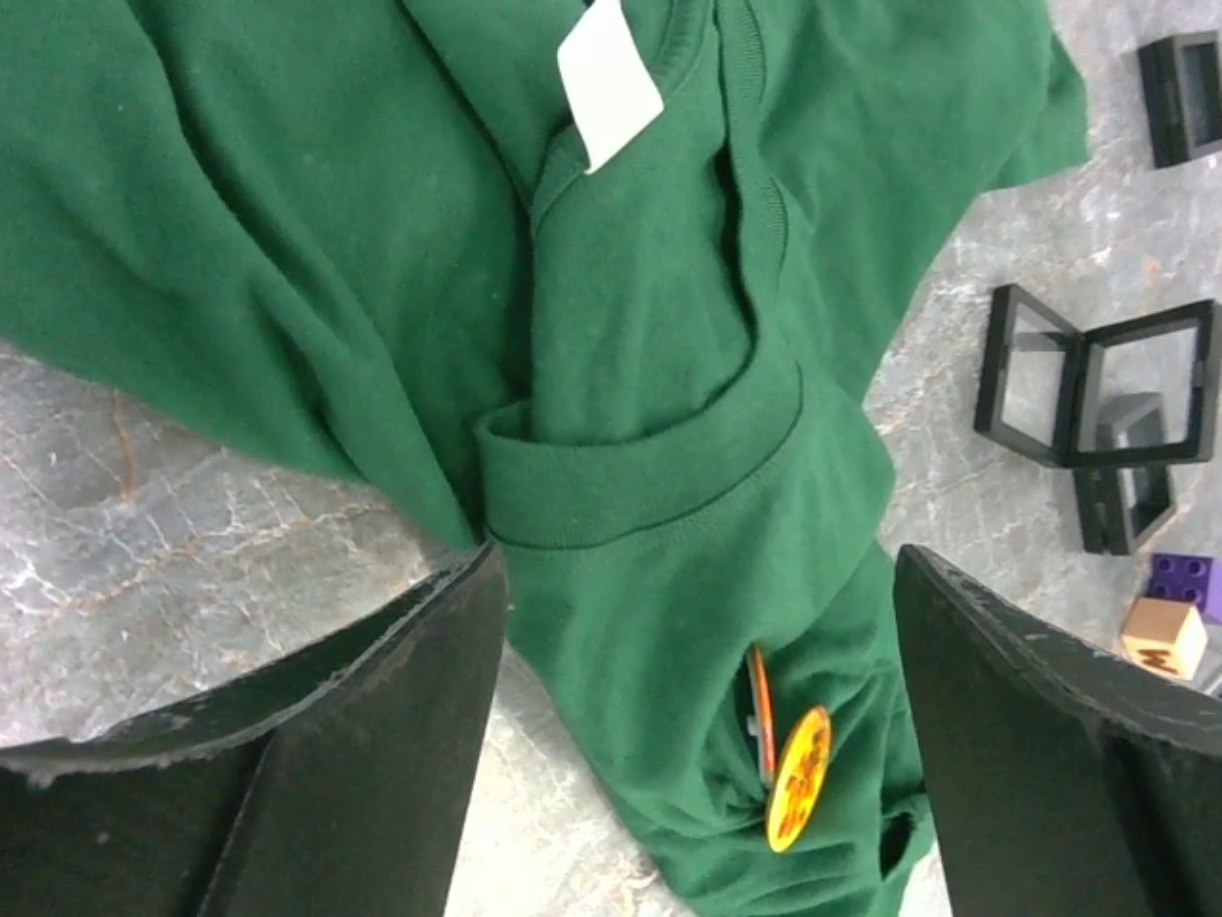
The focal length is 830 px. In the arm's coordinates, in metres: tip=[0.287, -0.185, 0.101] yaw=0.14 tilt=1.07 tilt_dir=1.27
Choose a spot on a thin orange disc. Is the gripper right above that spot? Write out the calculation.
Thin orange disc: at (806, 755)
Going straight down, the gripper lands at: (560, 548)
Error right in the image ~ 0.084 m
Error up in the image ~ -0.065 m
Image right, in the arm's axes = (cos(yaw), sin(yaw)) = (cos(0.14), sin(0.14)) = (0.990, 0.140)
Image up, in the arm's axes = (-sin(yaw), cos(yaw)) = (-0.140, 0.990)
Move = error right * image right + error up * image up = 0.084 * (0.990, 0.140) + (-0.065) * (-0.140, 0.990) = (0.092, -0.053) m
Goal = tip + move = (0.287, -0.185) + (0.092, -0.053) = (0.379, -0.238) m
Length of the move = sqrt(0.092**2 + (-0.053)**2) = 0.106 m
Lined up (within 0.02 m)? 0.106 >= 0.02, so no
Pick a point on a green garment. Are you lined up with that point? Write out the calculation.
Green garment: at (254, 201)
Going straight down, the gripper lands at: (560, 548)
Error right in the image ~ -0.063 m
Error up in the image ~ 0.070 m
Image right, in the arm's axes = (cos(yaw), sin(yaw)) = (cos(0.14), sin(0.14)) = (0.990, 0.140)
Image up, in the arm's axes = (-sin(yaw), cos(yaw)) = (-0.140, 0.990)
Move = error right * image right + error up * image up = -0.063 * (0.990, 0.140) + 0.070 * (-0.140, 0.990) = (-0.072, 0.060) m
Goal = tip + move = (0.287, -0.185) + (-0.072, 0.060) = (0.215, -0.125) m
Length of the move = sqrt((-0.072)**2 + 0.060**2) = 0.094 m
Lined up (within 0.02 m)? 0.094 >= 0.02, so no
